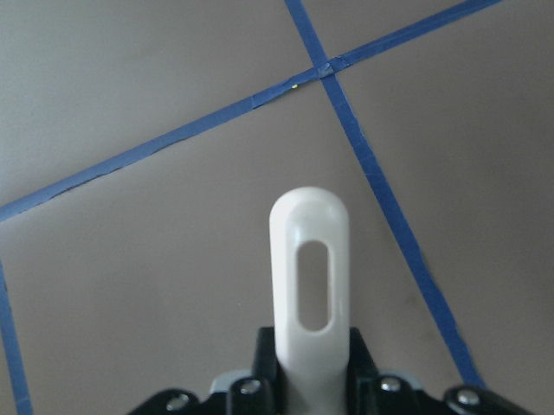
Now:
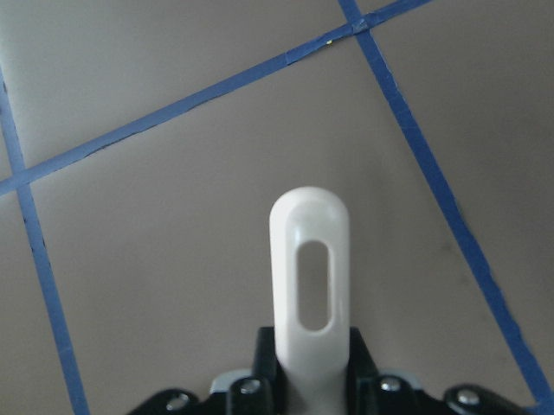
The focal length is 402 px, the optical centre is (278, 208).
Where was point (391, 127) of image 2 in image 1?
[356, 173]
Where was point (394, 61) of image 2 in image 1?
[359, 106]
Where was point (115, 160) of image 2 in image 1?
[79, 203]
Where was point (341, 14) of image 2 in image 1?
[307, 58]
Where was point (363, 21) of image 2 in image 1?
[329, 65]
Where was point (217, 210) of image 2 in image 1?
[180, 256]
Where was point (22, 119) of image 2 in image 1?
out of view
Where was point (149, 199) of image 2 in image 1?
[112, 244]
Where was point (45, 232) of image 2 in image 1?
[7, 276]
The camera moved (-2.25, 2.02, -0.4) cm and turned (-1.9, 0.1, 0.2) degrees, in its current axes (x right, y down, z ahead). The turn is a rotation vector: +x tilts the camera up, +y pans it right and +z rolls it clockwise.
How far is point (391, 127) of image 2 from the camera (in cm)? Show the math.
In image 1: (356, 173)
Lens distortion: small
Corrected for the turn = (356, 173) rotated by (1.9, -0.1, -0.2) degrees = (355, 159)
Shift in x = 355 - 391 = -36 px
Pixels from centre = 355 - 278 = 77 px
Depth = (focal length * move right - pixels from centre * move ahead) / shift = (402 * (-2.25) - 77 * (-0.4)) / (-36) = (-904.5 - (-30.8)) / (-36) = -873.7 / (-36) = 24.3 cm
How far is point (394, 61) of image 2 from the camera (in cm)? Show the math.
In image 1: (359, 106)
Lens distortion: small
Corrected for the turn = (359, 106) rotated by (1.9, -0.1, -0.2) degrees = (359, 91)
Shift in x = 359 - 394 = -35 px
Pixels from centre = 359 - 278 = 81 px
Depth = (focal length * move right - pixels from centre * move ahead) / shift = (402 * (-2.25) - 81 * (-0.4)) / (-35) = (-904.5 - (-32.4)) / (-35) = -872.1 / (-35) = 24.9 cm
